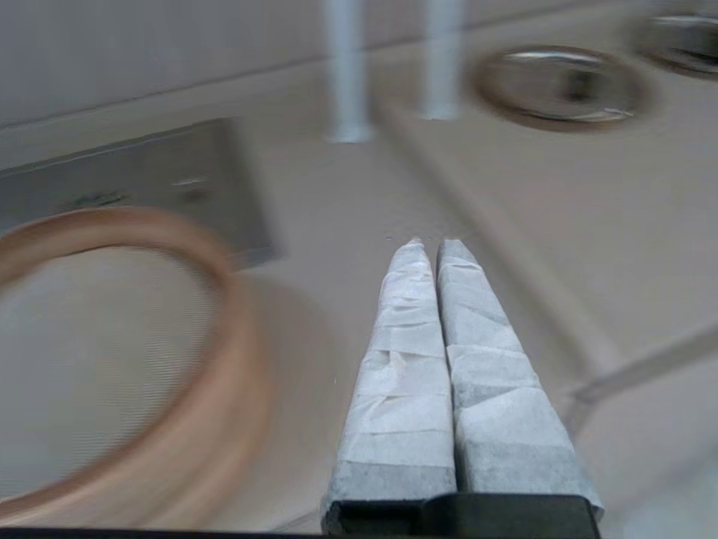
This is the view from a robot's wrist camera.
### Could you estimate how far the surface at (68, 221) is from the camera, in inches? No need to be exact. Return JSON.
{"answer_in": 18}

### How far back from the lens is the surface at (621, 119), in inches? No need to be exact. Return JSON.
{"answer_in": 28}

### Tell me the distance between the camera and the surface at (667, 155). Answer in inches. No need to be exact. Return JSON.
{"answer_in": 26}

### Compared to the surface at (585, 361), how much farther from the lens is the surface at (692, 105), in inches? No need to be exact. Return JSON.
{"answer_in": 11}

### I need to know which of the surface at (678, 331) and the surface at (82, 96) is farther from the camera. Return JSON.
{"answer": "surface at (82, 96)"}

